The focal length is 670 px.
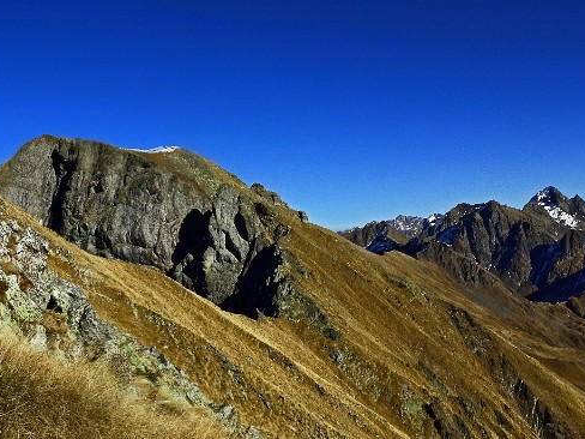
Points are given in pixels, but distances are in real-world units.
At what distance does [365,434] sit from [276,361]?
11150mm

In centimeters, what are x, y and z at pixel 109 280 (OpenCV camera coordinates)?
(-1267, 441, 5457)

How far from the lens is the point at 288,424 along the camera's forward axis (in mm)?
40723

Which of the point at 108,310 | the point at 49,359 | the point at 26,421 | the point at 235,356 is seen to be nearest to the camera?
the point at 26,421

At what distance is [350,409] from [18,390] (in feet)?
151

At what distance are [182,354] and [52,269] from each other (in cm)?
867

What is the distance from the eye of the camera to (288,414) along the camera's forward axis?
42379 millimetres

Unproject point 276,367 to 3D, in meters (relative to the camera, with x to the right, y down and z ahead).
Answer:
(-1.05, 11.88, 56.41)

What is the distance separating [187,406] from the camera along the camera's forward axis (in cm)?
2022

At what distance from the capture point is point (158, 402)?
17406mm

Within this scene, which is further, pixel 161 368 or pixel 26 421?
pixel 161 368

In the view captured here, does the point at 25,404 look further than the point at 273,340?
No

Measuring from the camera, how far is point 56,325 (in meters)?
25.1

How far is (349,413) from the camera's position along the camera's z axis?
180 ft

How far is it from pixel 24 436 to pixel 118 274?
52.5 meters

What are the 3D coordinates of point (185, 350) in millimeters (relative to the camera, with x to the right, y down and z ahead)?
(-5846, 7610, 42174)

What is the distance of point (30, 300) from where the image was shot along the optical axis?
25171mm

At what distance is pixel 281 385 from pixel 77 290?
2344 centimetres

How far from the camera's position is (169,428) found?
1477 centimetres

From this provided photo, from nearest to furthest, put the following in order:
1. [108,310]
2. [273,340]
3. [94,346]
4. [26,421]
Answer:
[26,421] → [94,346] → [108,310] → [273,340]

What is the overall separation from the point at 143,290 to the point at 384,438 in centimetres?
2293

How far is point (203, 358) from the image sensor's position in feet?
139

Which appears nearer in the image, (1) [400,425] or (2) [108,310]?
(2) [108,310]
